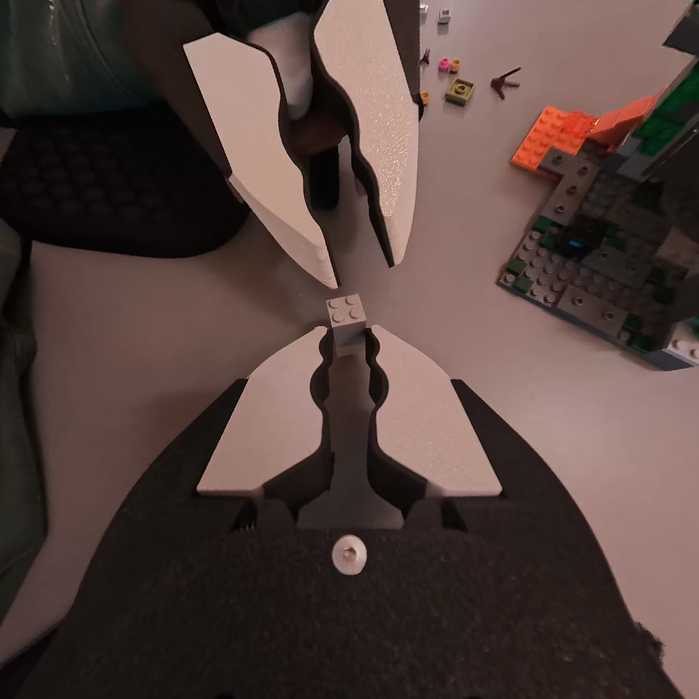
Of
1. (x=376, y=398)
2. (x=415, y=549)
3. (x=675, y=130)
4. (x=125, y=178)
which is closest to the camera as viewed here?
(x=415, y=549)

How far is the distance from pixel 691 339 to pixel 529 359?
7.0cm

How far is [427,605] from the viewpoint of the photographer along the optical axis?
44mm

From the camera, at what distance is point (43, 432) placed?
17.6 cm

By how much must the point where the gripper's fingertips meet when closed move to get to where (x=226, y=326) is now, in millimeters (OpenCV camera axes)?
(-76, -6, 39)

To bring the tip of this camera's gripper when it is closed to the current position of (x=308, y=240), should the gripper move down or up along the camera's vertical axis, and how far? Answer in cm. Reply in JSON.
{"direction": "up", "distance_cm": 3.3}

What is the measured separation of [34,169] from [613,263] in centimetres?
37.1

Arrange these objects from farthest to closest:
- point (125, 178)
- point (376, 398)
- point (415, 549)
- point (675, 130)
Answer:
point (125, 178), point (675, 130), point (376, 398), point (415, 549)

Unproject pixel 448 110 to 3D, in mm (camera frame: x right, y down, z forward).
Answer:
(70, -168, 206)

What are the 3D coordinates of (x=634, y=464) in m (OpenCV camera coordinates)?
(0.142, 0.057, 0.147)

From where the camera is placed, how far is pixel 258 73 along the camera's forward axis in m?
0.100

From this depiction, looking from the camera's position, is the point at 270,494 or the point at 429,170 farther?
the point at 429,170

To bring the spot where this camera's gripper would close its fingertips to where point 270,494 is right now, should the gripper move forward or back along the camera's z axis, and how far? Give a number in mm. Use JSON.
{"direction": "back", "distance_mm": 80}

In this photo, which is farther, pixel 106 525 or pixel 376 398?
pixel 106 525

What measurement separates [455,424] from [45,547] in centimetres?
22.9

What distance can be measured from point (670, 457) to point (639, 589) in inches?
2.50

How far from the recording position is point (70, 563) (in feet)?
0.517

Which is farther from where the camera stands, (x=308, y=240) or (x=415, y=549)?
(x=308, y=240)

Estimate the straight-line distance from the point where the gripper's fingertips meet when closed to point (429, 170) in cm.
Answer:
13.4

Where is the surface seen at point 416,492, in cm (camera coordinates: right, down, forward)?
(1.5, 3.2, 6.6)

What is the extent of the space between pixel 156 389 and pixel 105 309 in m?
0.068

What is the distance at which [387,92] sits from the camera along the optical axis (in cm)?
10.3

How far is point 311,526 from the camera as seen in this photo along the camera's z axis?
15.3 cm

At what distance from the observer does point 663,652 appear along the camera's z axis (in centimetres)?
12.9

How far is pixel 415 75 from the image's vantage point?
0.102 meters

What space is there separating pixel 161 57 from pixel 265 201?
5.5 cm

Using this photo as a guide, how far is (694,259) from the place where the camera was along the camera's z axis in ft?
0.519
